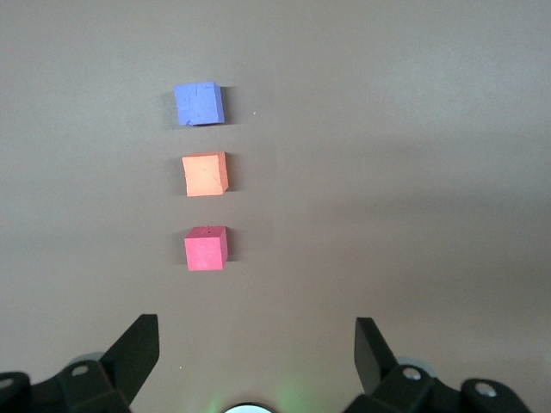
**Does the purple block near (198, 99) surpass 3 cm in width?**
Yes

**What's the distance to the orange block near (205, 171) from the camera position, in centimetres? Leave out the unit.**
52.3

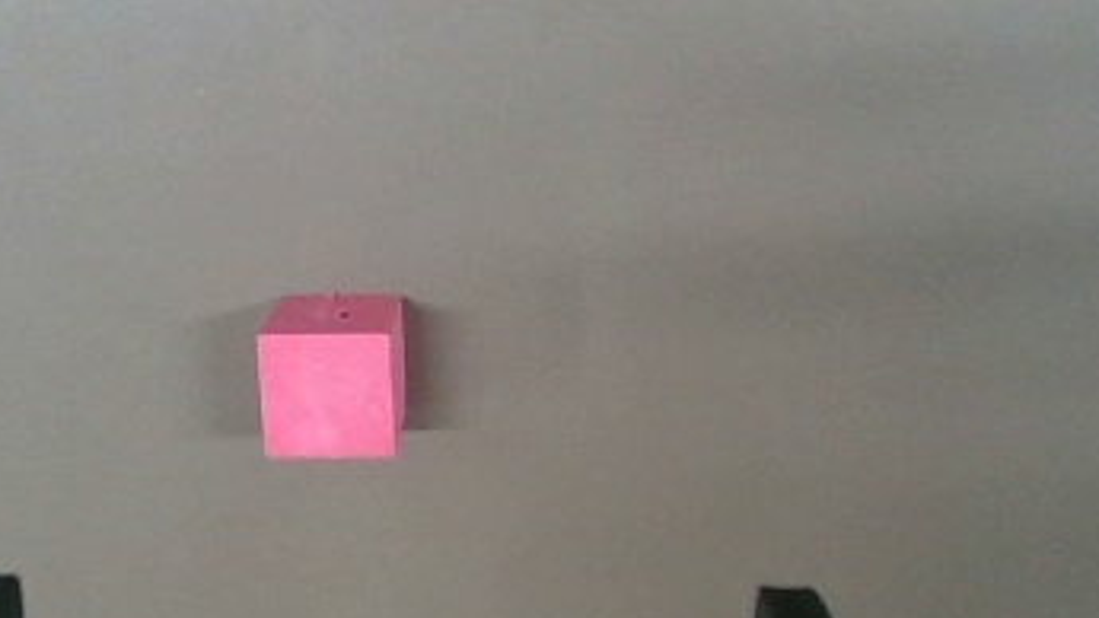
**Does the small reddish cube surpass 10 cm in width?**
No

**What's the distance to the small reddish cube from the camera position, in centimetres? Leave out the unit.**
55.0

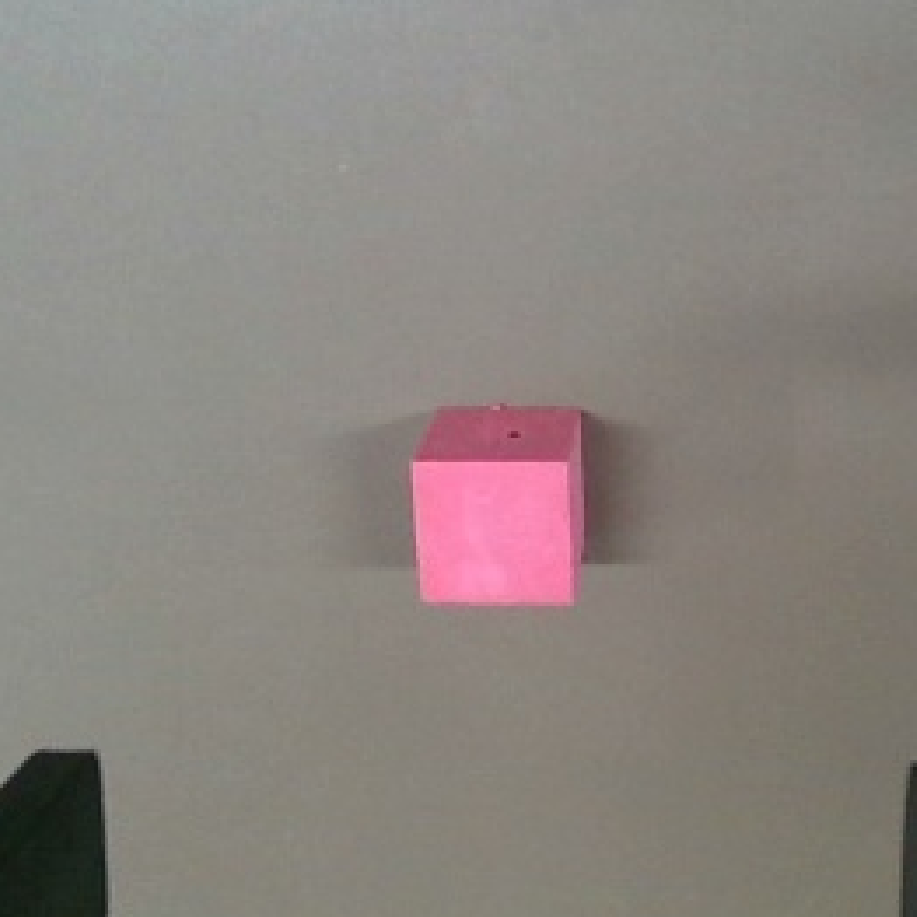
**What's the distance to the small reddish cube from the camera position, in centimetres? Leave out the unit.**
50.9

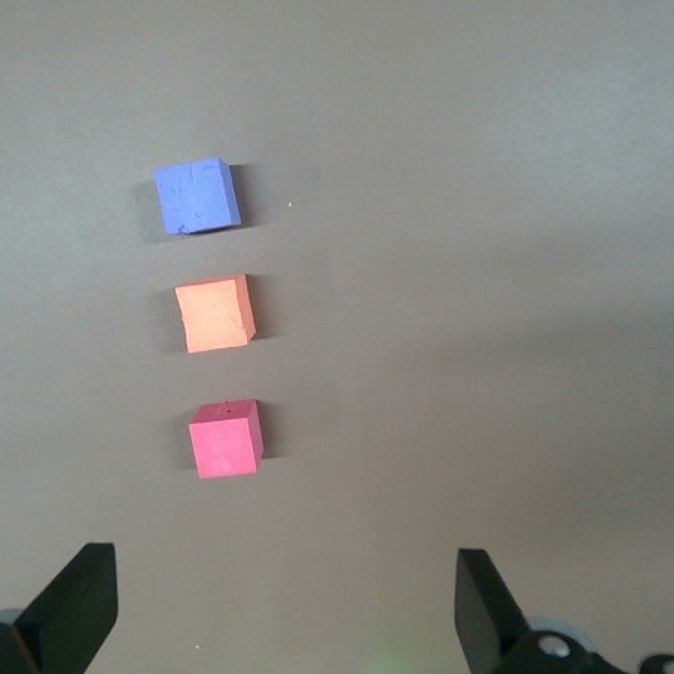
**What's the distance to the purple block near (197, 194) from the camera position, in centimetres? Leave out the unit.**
51.9

